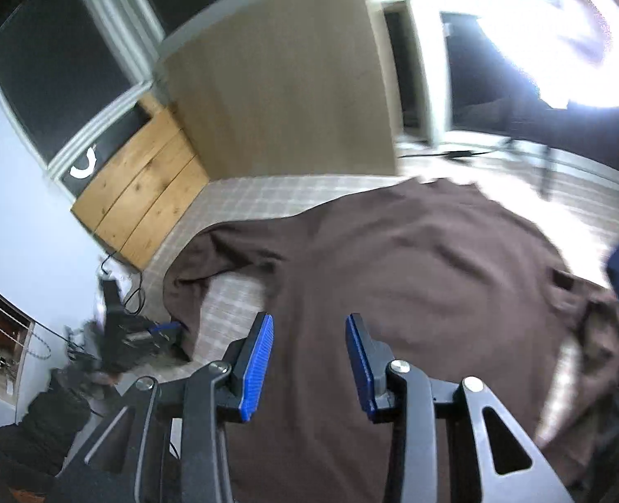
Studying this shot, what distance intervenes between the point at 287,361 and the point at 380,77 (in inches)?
18.60

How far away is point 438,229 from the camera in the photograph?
350mm

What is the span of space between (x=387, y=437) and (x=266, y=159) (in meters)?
0.642

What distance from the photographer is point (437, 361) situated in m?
0.247

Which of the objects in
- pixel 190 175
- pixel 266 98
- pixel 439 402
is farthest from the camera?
pixel 190 175

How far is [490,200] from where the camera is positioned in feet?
1.154

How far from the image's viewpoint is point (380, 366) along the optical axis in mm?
80

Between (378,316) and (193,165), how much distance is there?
0.714m

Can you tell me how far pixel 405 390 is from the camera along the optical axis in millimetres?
66

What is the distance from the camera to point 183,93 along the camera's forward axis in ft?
1.763

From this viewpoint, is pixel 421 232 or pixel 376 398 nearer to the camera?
pixel 376 398

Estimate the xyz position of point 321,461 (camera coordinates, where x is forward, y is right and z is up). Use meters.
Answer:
(0.222, 0.015, -0.249)

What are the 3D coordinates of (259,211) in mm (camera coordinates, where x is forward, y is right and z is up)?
(554, -112, 90)

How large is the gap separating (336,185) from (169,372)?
0.500 m

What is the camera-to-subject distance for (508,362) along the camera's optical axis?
210 mm

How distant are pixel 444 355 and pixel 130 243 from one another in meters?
0.741

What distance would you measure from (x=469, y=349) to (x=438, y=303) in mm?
74

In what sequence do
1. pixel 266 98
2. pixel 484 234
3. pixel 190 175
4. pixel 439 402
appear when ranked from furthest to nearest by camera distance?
pixel 190 175, pixel 266 98, pixel 484 234, pixel 439 402

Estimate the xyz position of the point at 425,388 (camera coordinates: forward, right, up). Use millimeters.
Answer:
(64, 36, -43)

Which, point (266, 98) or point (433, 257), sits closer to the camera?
point (433, 257)

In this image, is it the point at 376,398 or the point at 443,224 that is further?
the point at 443,224

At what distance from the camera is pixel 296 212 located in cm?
51.0

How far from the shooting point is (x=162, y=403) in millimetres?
61
